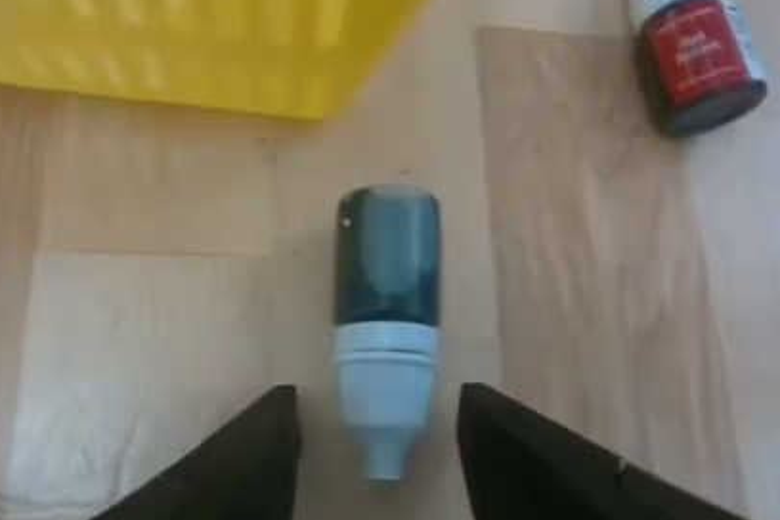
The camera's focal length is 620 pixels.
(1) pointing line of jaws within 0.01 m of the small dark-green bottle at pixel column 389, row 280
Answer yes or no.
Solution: No.
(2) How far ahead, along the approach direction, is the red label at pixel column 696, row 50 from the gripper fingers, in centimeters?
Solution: Approximately 3.7 cm.
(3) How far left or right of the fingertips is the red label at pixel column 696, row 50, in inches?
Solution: 2.5 in right.
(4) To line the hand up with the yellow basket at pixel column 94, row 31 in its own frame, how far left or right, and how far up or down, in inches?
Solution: 1.8 in left and 2.5 in up.
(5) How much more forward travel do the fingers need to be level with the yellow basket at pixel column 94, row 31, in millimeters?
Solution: Approximately 7 mm.
